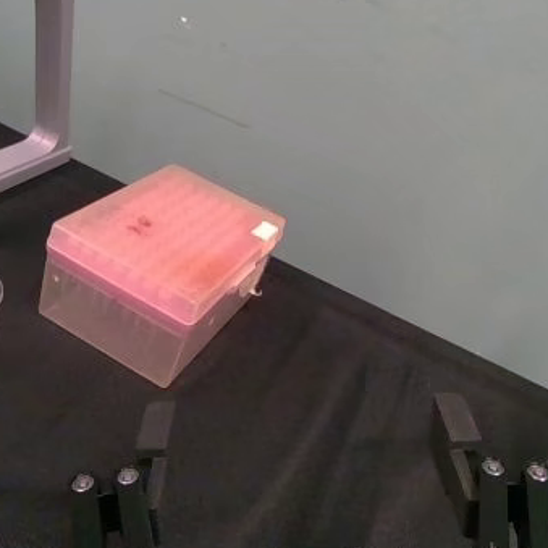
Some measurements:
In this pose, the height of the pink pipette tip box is 5.3 cm.
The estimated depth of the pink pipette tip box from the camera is 29.1 cm.
